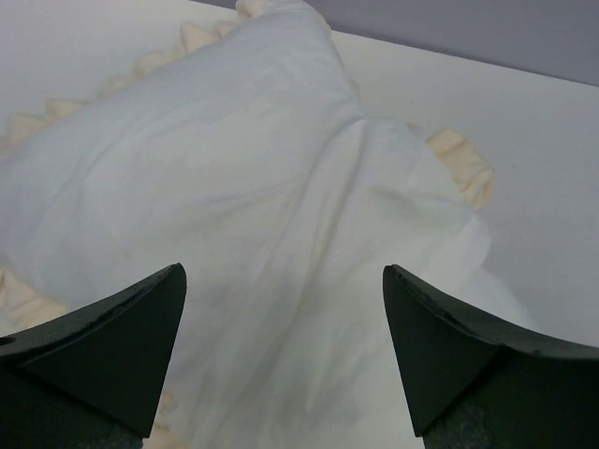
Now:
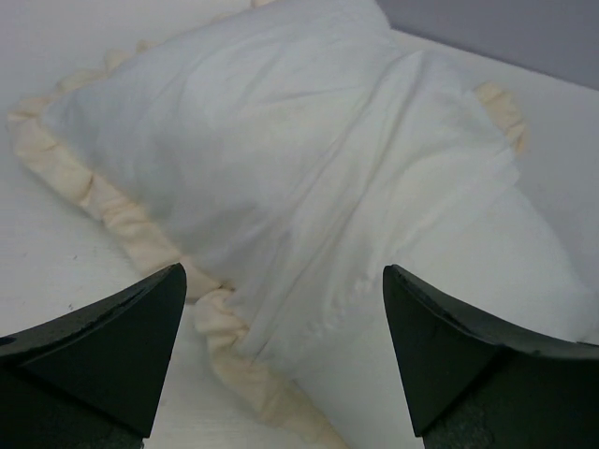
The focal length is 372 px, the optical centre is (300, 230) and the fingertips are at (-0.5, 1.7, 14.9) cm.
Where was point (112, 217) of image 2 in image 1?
[28, 323]
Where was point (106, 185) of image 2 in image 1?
[19, 284]
